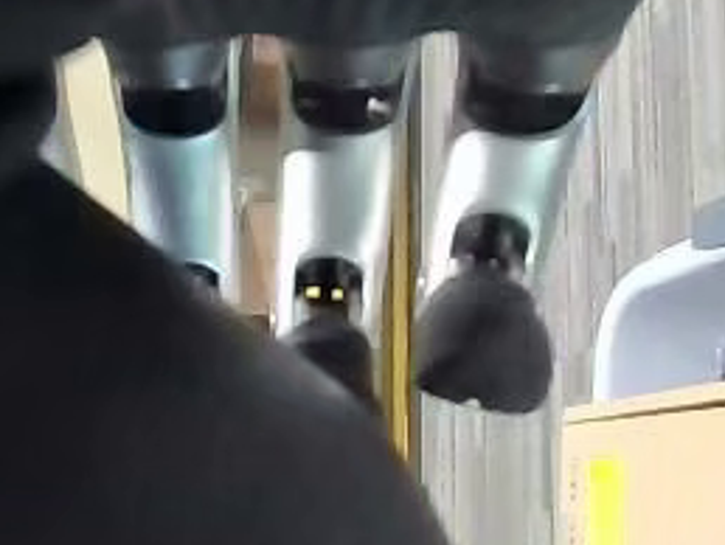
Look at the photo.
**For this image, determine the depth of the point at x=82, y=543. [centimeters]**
The depth is 6 centimeters.

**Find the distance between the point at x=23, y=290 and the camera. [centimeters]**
Looks like 7 centimeters.

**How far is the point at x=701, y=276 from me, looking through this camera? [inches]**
About 19 inches from the camera.

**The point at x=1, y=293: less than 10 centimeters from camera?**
Yes.

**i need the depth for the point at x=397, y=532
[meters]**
That's 0.07 meters.

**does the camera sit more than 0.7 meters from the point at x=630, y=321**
No.

